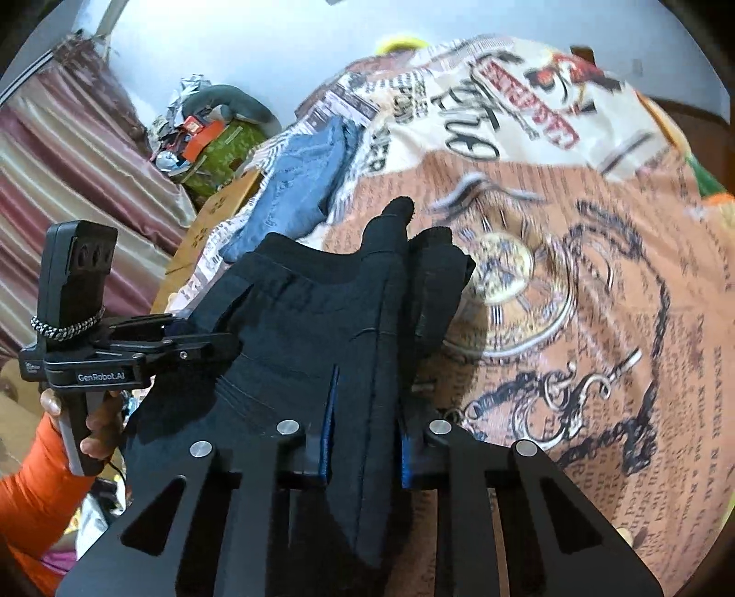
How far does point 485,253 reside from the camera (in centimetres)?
18.8

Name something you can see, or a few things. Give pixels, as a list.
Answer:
- black pants (294, 321)
- striped curtain (69, 174)

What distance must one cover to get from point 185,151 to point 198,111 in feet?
0.894

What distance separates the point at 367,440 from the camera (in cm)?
7.8

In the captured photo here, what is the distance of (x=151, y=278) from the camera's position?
134.2 centimetres

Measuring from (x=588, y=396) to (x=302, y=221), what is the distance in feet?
1.156

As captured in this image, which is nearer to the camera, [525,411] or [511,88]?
[525,411]

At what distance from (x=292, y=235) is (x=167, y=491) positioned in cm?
36.3

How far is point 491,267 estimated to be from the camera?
0.179 m

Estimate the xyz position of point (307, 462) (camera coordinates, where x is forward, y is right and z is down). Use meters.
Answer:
(0.067, -0.014, 0.042)

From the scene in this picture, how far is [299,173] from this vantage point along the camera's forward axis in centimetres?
46.9

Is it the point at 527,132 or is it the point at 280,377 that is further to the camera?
the point at 527,132

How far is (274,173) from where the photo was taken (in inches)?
20.02

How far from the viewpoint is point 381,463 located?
0.073 meters

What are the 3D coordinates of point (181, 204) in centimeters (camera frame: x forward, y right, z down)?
(145.4, -111.9, -63.3)

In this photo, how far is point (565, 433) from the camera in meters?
0.101

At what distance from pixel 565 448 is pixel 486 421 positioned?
0.046 meters

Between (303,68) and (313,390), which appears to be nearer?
(313,390)
